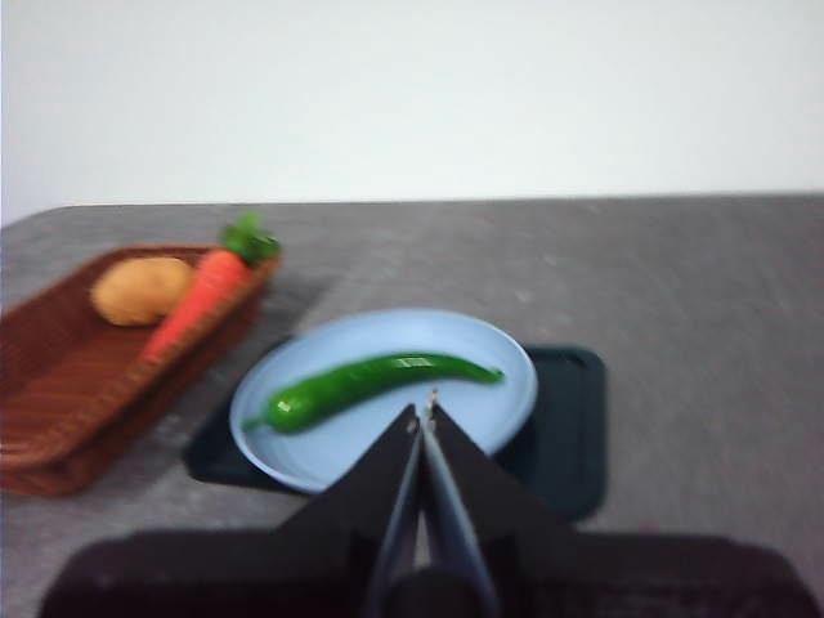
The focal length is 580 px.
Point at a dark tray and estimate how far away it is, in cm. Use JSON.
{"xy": [556, 456], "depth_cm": 35.0}
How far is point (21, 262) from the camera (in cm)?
75.0
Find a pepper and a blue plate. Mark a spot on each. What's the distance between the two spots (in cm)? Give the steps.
Pepper: pixel (301, 404), depth ≈ 37.6 cm
Blue plate: pixel (307, 460), depth ≈ 36.4 cm
Difference in the image plane ≈ 3.3 cm
Depth difference = 37.6 − 36.4 = 1.2 cm
Distance = √(difference in the image plane² + depth difference²) = √(3.3² + 1.2²) = 3.5 cm
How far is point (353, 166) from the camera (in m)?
0.789
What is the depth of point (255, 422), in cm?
37.1
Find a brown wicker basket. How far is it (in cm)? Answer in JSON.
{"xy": [79, 395], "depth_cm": 44.7}
